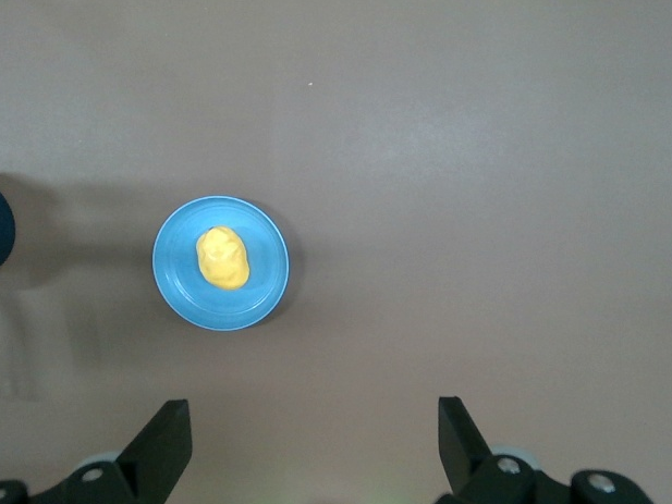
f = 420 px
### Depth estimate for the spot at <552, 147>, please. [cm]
59.1 cm

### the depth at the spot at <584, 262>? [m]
0.613 m

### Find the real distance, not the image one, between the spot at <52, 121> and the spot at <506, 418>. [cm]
81.3 cm

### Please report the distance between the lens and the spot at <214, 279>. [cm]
58.0 cm

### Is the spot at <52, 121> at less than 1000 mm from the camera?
Yes

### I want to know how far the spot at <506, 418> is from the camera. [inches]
25.7 in

